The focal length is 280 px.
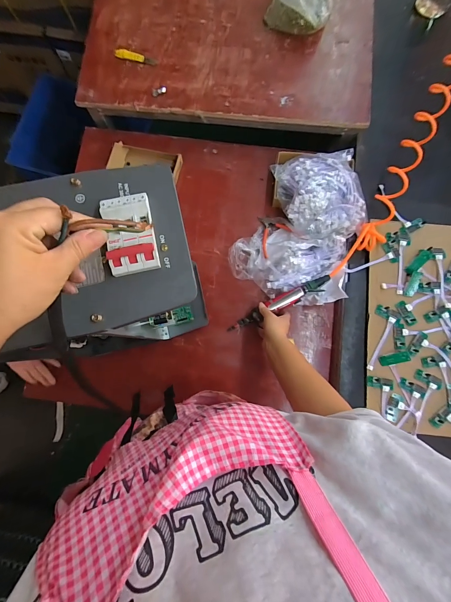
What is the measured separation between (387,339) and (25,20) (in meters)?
1.735

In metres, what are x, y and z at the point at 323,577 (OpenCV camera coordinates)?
(0.059, 0.165, 0.164)

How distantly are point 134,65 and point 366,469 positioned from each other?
1010 millimetres

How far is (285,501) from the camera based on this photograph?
214mm

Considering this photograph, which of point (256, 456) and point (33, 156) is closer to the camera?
point (256, 456)

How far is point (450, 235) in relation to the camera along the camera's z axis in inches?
27.92

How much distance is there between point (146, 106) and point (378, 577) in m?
0.958

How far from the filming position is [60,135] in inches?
53.75

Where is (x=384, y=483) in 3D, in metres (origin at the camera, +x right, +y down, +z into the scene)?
(0.120, 0.138, 0.209)

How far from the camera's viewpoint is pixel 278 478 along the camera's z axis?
23.1cm

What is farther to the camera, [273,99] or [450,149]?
[450,149]

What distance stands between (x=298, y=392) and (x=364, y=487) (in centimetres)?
30.7

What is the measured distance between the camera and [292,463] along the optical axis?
238mm

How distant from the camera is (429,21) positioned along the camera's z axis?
0.806 m

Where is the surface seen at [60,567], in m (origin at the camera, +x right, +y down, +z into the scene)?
(-0.122, 0.198, 0.205)

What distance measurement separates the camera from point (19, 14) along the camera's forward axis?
106.9 centimetres

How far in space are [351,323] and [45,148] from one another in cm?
158.2

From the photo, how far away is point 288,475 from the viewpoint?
0.754 feet

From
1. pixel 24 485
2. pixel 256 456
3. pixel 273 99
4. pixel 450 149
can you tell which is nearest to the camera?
pixel 256 456

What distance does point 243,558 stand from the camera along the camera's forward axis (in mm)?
179

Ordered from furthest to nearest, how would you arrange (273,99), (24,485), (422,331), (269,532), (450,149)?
(24,485)
(450,149)
(273,99)
(422,331)
(269,532)

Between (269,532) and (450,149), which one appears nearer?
(269,532)

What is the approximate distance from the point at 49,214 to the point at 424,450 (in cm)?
39.2
